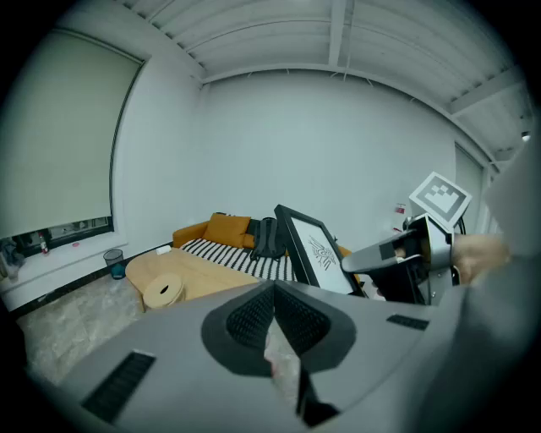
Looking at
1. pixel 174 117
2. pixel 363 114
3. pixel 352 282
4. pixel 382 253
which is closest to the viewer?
pixel 382 253

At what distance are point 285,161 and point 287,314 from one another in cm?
150.1

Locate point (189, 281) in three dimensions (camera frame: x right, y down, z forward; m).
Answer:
(-0.497, 0.393, 0.659)

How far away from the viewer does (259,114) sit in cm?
135.9

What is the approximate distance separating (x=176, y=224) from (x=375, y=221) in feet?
8.936

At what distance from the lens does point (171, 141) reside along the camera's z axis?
1.359 meters

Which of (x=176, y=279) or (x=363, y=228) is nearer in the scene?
(x=176, y=279)

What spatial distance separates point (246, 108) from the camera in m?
1.385

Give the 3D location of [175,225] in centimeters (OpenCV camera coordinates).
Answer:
(-145.9, 12.4, 168.9)

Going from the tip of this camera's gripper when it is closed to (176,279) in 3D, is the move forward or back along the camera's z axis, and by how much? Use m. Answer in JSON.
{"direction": "forward", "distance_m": 0.418}

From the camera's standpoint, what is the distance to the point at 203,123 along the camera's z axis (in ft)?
5.075

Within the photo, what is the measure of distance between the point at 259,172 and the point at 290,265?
3.551ft

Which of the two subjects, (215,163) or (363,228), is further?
(215,163)

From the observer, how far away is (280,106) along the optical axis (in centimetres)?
128.7

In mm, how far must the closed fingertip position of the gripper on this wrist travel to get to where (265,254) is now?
1154

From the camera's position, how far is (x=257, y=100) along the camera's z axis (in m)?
1.335

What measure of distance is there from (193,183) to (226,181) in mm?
583

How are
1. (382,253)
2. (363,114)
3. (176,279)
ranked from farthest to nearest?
(363,114), (176,279), (382,253)

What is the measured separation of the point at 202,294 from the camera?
588 millimetres

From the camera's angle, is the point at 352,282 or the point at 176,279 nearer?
the point at 352,282

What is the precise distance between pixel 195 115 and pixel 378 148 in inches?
103.58

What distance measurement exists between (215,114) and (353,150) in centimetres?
193.6

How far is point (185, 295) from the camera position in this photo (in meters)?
0.550

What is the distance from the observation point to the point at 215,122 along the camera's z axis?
150.3 cm

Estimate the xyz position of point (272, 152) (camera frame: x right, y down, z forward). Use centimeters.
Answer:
(2.3, -76.3, 140.6)

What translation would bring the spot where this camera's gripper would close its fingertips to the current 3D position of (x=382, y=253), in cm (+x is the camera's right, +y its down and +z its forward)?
(13.1, -0.9, 1.6)

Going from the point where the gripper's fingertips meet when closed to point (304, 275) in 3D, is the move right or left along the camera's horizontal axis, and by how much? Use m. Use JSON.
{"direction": "right", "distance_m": 0.027}
